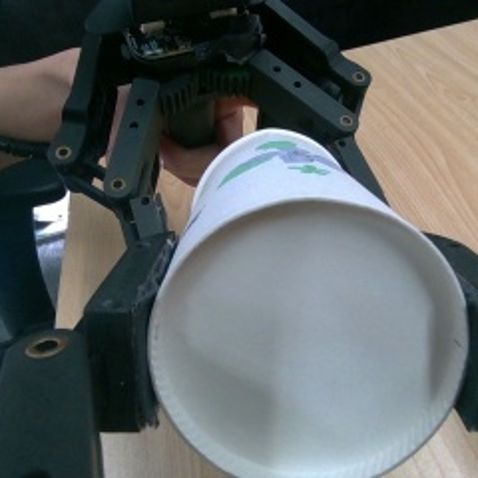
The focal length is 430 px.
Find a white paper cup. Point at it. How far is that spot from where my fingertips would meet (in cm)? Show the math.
Where the fingertips would meet: pixel (288, 263), depth ≈ 11.2 cm
White paper cup: pixel (309, 339), depth ≈ 7.8 cm
Forward = object depth - fingertip depth = 7.8 - 11.2 = -3.4 cm
Right of the fingertips ≈ 0.1 cm
Down from the fingertips ≈ 1.2 cm
Distance = √(forward² + right² + down²) = √((-3.4)² + 0.1² + 1.2²) = 3.6 cm
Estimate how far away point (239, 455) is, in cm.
8.2
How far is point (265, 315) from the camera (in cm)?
7.7
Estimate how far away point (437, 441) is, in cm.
21.7
